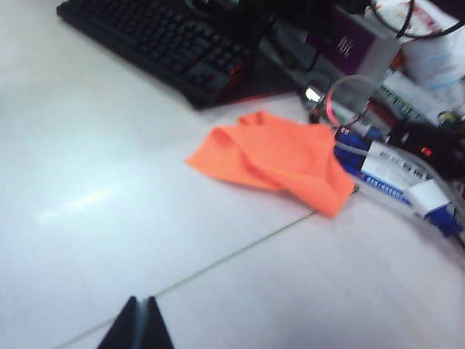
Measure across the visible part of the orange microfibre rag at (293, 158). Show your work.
True size: about 20.6 cm
Edge pixels: (211, 131), (351, 178)
Size in the image = sqrt((351 - 211)^2 + (178 - 131)^2) = 148 px
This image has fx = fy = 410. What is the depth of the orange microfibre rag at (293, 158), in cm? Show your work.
Distance = focal length * true size / size in the image = 410 * 20.6 / 148 = 57.1 cm
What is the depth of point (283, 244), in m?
0.517
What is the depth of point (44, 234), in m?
0.478
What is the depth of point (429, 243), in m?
0.554
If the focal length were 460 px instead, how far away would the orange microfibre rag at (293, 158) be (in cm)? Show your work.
Distance = focal length * true size / size in the image = 460 * 20.6 / 148 = 64.0 cm
